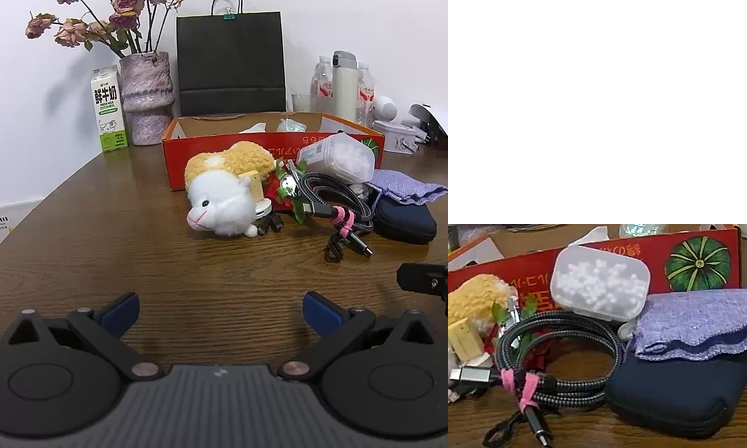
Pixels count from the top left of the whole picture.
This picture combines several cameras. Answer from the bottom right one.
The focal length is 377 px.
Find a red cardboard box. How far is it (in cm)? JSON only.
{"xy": [704, 256], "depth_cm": 29.9}
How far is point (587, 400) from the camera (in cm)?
22.0
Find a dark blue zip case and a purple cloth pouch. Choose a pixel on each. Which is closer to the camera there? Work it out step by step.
Dark blue zip case: pixel (679, 389), depth: about 18.6 cm
Purple cloth pouch: pixel (704, 323), depth: about 21.0 cm
Depths: 18.6 < 21.0
Closer: dark blue zip case
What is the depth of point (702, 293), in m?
0.27
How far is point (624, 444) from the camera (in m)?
0.20
